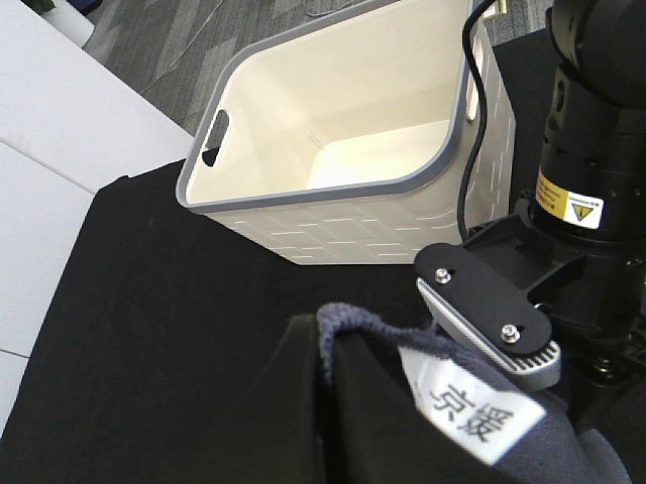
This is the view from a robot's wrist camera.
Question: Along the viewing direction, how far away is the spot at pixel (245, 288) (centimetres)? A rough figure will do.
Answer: 76 cm.

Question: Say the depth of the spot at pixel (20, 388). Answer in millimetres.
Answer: 985 mm.

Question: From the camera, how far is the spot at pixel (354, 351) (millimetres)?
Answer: 97 mm.

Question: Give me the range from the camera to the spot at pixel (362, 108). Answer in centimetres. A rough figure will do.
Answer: 71 cm.

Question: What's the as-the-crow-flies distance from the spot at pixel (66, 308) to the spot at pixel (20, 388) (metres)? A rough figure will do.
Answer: 0.17 m.

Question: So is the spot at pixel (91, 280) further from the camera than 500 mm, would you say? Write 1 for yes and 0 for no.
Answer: 1

